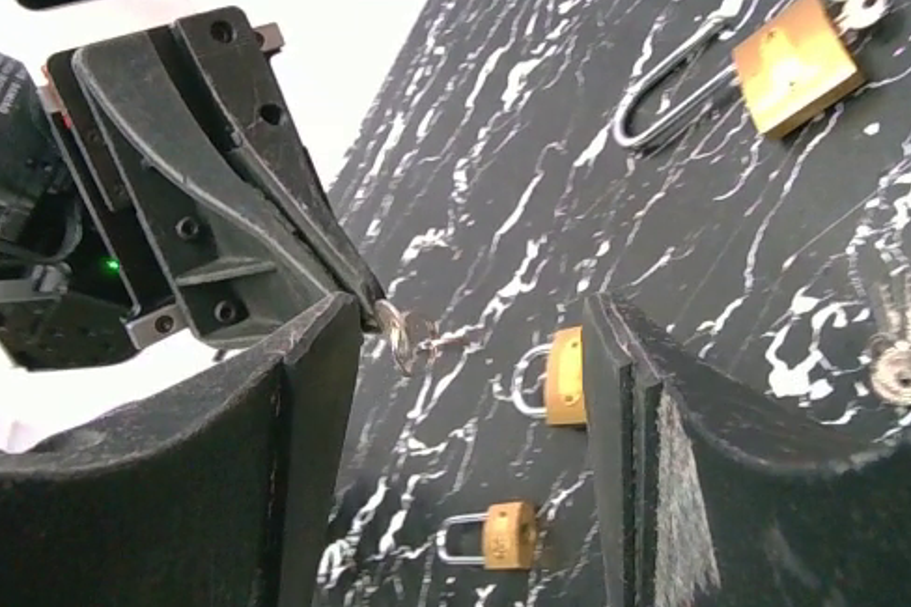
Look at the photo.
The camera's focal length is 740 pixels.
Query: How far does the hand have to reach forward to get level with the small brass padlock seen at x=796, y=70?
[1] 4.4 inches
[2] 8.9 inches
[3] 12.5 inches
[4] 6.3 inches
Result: 4
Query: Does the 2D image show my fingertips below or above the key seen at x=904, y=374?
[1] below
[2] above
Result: 2
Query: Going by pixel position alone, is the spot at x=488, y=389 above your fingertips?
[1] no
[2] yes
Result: 1
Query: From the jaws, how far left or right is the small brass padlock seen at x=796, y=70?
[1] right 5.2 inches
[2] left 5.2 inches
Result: 1
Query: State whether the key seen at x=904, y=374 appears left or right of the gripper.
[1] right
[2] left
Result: 1
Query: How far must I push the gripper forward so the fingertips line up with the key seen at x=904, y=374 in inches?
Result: 1.2 inches
